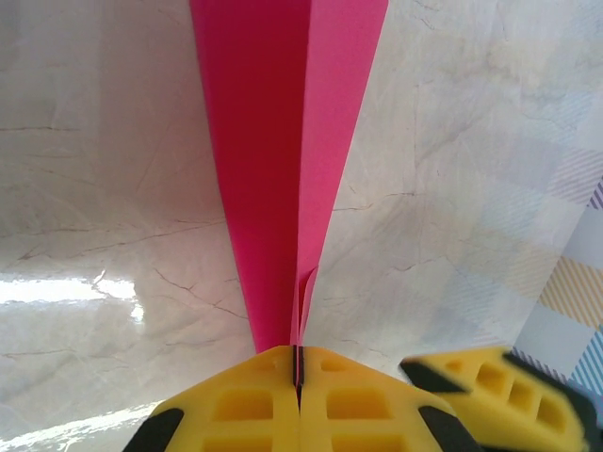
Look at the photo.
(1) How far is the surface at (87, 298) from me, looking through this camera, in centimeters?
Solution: Around 10.6 centimeters.
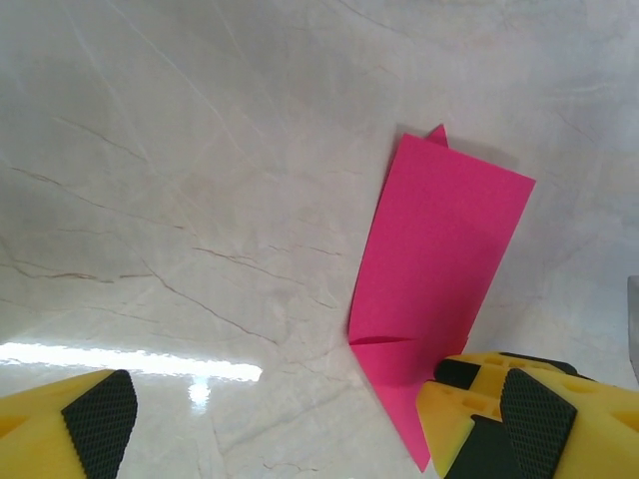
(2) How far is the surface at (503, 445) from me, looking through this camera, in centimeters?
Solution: Around 16.0 centimeters.
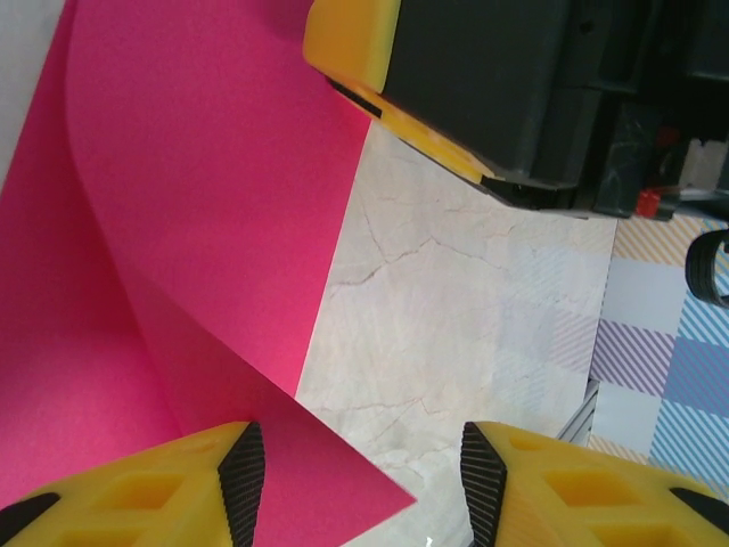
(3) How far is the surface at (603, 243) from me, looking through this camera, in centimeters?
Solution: Around 48.6 centimeters.
